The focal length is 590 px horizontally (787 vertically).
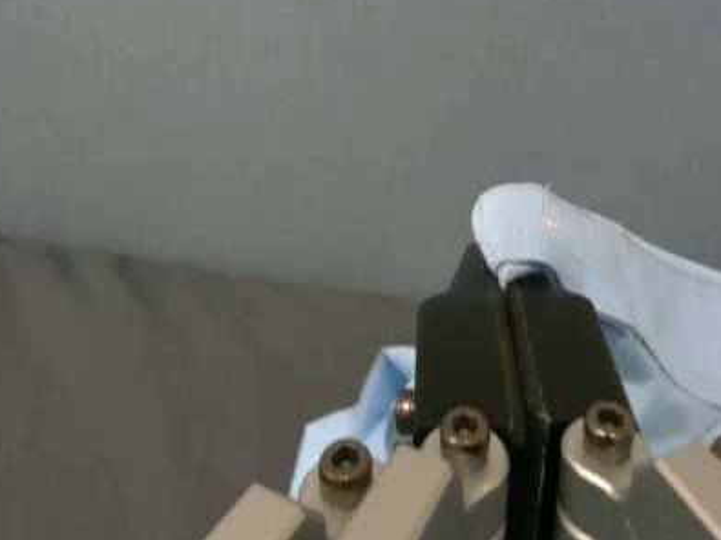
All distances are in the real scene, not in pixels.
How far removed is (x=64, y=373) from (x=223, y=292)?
4.53 inches

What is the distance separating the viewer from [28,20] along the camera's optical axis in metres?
0.409

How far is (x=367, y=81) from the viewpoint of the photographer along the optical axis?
0.399m

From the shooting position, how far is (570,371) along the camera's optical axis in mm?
104

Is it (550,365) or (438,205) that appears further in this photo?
(438,205)

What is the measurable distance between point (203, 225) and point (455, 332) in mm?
365

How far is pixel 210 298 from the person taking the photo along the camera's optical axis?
43.1 centimetres

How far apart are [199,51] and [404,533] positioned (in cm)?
37.4

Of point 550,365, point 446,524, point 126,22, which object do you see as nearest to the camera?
point 446,524

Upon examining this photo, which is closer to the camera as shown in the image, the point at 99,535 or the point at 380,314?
the point at 99,535

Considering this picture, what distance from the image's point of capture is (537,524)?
0.100 m

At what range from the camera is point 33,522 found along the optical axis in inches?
11.28

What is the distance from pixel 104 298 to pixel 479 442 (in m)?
0.367

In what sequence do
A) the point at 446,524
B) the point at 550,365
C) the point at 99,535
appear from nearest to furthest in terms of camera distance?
the point at 446,524
the point at 550,365
the point at 99,535

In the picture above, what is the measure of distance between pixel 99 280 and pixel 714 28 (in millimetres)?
429

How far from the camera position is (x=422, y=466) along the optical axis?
0.081m

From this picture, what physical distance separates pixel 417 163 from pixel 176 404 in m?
0.197

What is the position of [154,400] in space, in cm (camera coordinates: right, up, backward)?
(-11.2, -5.4, -33.9)

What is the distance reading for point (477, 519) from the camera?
88 mm

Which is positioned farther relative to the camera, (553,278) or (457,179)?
(457,179)

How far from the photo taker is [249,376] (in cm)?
36.3

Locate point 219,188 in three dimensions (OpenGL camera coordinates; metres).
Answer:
(-0.099, 0.043, -0.442)

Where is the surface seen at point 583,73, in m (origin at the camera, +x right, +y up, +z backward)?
(0.149, 0.098, -0.380)
